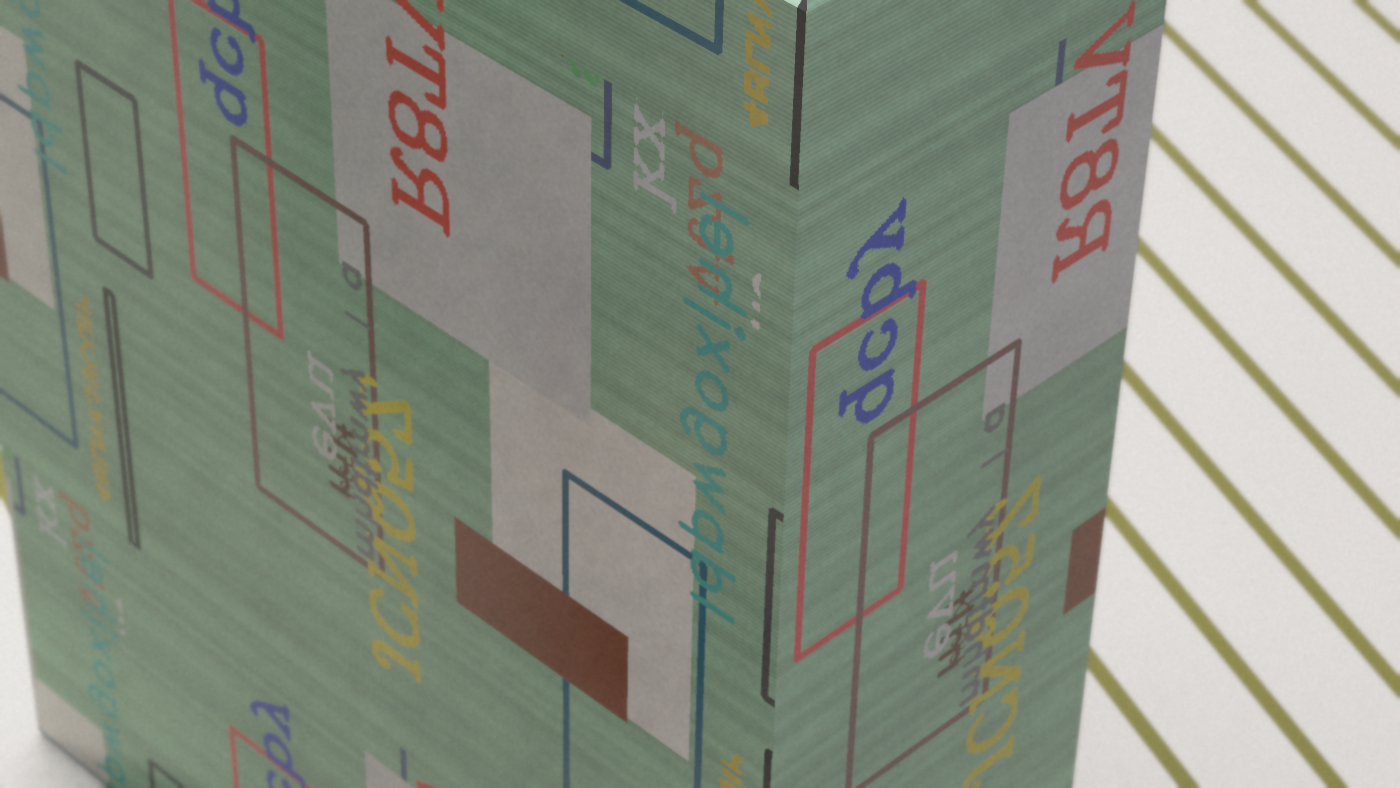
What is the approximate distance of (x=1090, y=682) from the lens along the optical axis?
563mm

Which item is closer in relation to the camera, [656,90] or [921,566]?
[656,90]

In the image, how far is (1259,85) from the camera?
2.302 feet

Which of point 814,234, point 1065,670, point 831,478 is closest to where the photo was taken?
point 814,234

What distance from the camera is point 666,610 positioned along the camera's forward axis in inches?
15.92

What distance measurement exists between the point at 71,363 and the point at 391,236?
9.0cm

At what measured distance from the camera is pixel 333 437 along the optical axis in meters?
0.44

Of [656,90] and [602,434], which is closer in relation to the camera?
[656,90]

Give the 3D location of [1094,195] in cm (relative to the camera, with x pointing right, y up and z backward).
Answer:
(4.4, 2.2, -39.6)

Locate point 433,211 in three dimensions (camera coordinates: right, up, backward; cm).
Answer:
(-3.0, 2.1, -40.3)

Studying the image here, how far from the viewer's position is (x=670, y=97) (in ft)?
1.19

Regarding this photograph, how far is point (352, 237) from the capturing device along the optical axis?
1.372ft

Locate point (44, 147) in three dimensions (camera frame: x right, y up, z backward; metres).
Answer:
(-0.086, 0.032, -0.464)

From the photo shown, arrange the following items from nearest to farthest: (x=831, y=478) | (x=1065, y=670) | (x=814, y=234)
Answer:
(x=814, y=234) < (x=831, y=478) < (x=1065, y=670)

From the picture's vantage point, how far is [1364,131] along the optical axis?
2.262 ft

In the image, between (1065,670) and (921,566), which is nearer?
(921,566)

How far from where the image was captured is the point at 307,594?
1.526 ft

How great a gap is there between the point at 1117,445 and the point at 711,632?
8.79 inches

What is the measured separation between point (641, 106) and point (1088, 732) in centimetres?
21.6

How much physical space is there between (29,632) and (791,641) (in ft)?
0.59

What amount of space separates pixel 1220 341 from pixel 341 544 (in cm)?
23.1

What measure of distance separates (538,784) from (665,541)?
5.8 centimetres

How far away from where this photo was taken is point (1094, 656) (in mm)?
568
